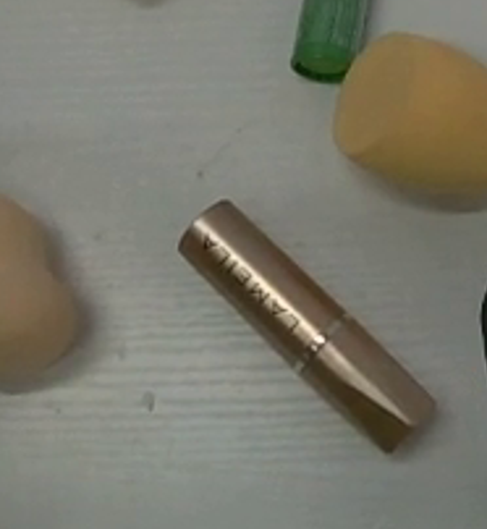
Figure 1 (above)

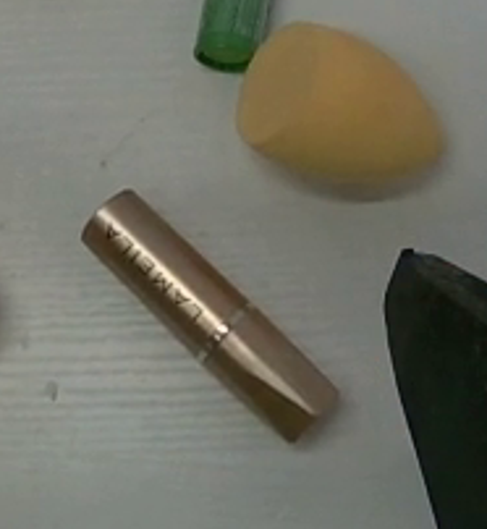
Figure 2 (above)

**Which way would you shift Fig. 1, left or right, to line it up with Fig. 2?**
left

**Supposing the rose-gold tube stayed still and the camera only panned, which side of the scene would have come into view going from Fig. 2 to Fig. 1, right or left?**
left

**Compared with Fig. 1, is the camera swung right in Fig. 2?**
yes

